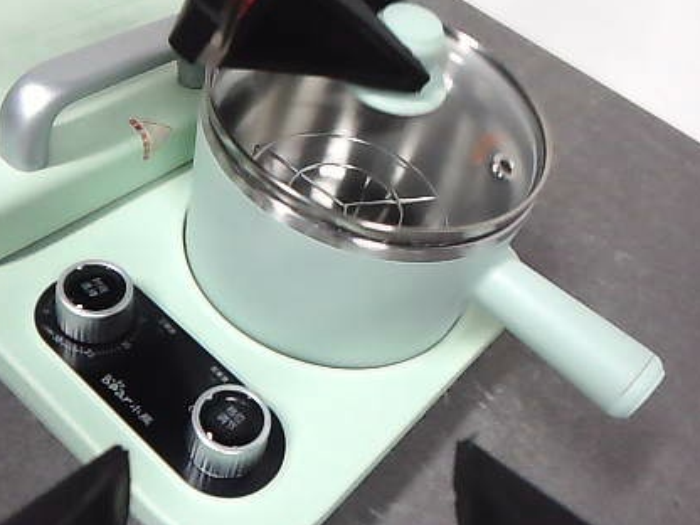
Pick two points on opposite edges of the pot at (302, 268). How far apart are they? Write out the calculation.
Actual size ≈ 15.1 cm
Opposite edges: (411, 357), (467, 36)
Size in pixels = √((467 - 411)² + (357 - 36)²) = 326 px
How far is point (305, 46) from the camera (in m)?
0.303
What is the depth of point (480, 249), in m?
0.311
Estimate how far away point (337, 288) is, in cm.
31.2
